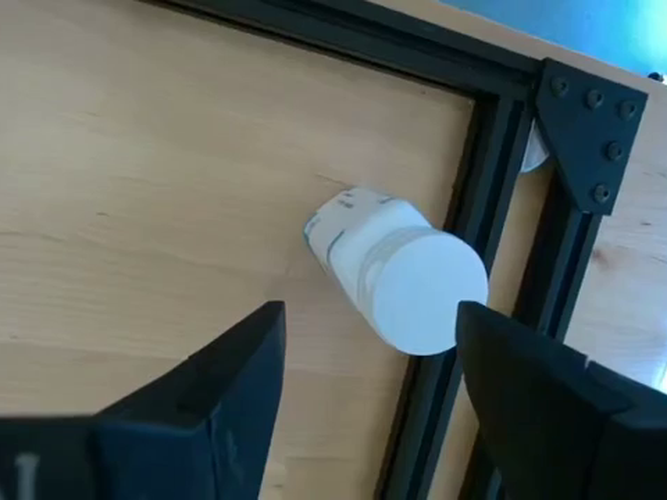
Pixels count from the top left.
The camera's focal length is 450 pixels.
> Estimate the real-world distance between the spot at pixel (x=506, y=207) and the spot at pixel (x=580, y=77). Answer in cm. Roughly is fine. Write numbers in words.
seven centimetres
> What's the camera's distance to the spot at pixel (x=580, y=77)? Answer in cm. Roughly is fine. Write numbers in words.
twenty centimetres
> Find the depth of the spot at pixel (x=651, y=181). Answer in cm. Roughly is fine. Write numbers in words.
twenty-six centimetres
